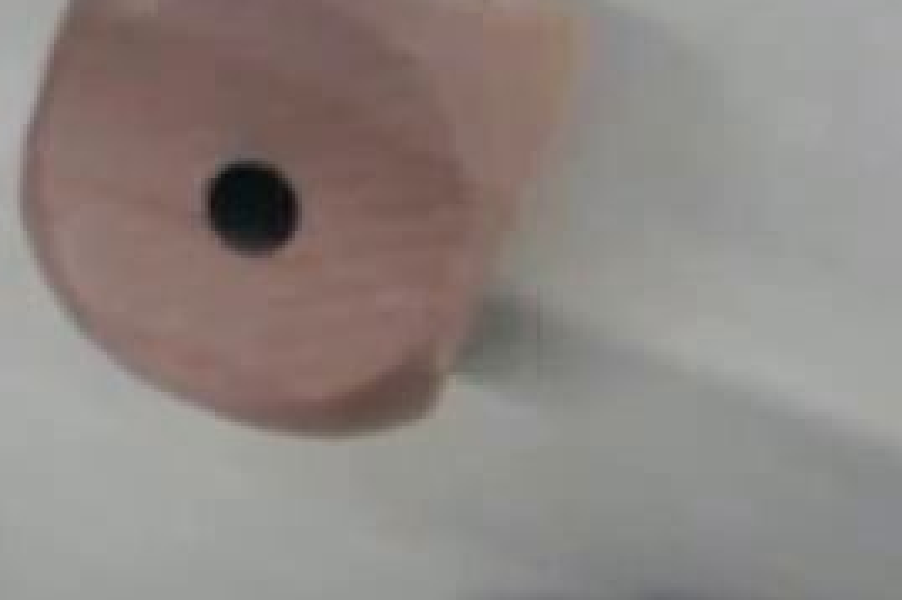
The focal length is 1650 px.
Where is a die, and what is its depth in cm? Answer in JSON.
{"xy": [306, 92], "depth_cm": 9.4}
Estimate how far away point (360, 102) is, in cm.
9.4
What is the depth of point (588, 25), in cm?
12.0
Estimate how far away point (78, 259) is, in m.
0.100
